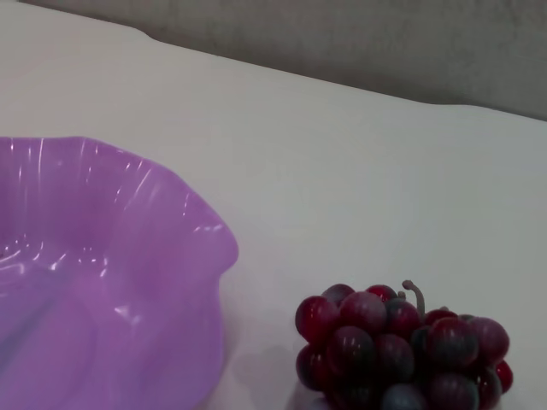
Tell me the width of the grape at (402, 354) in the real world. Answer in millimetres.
14

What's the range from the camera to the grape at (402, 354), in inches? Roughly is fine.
8

